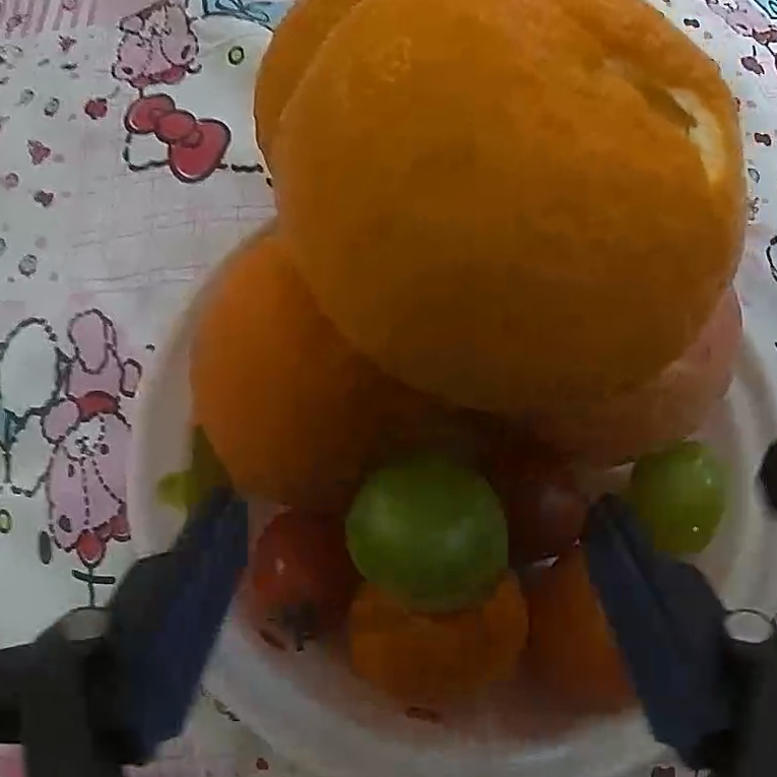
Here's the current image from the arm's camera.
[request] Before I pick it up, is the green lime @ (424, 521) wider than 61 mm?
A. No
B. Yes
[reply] A
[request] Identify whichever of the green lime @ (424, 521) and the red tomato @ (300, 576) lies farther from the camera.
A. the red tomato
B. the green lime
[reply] A
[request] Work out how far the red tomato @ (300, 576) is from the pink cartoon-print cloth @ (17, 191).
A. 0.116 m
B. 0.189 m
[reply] B
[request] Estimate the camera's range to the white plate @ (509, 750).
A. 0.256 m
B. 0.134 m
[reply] B
